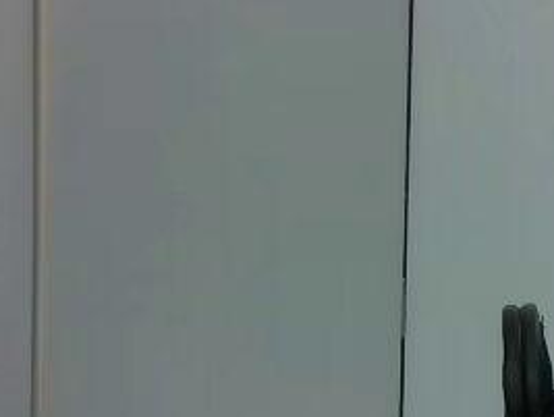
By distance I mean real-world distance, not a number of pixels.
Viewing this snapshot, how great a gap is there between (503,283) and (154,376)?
0.323 m

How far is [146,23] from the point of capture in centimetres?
69.4

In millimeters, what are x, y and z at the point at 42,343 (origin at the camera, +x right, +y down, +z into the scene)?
(-116, 67, 624)

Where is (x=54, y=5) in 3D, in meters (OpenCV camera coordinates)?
(-0.110, -0.100, 0.635)

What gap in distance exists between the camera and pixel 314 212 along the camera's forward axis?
0.842 meters

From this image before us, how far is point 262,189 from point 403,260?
201mm

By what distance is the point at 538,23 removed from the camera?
913 millimetres

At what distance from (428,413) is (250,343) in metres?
0.227

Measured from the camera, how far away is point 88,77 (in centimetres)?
65.5

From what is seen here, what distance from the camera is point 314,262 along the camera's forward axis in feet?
2.765

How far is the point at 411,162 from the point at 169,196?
11.81 inches

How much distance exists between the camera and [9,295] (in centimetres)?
60.7

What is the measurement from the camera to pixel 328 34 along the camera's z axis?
85.8 cm

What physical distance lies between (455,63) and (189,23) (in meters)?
0.284

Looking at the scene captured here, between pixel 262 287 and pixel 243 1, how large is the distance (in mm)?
175

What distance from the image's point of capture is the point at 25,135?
617 millimetres

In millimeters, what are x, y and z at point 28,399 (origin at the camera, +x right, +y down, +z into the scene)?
(-122, 94, 617)

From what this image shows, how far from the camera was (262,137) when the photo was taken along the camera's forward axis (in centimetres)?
78.9
